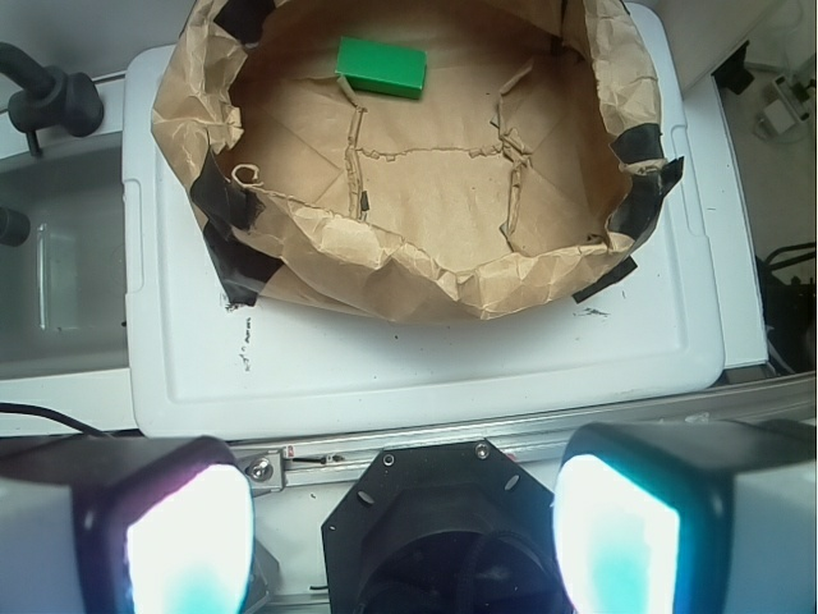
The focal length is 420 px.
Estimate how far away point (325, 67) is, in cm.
30.0
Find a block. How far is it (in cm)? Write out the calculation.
Position in the image: (382, 64)
Edge pixels: (336, 60), (424, 76)
Span in pixels = √((424 - 336)² + (76 - 60)²) = 89 px
Real span ≈ 6.2 cm
Depth = focal length · real span / span in pixels = 420 · 6.2 / 89 = 29.3 cm
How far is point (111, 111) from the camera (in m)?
0.304
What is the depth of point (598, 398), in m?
0.281
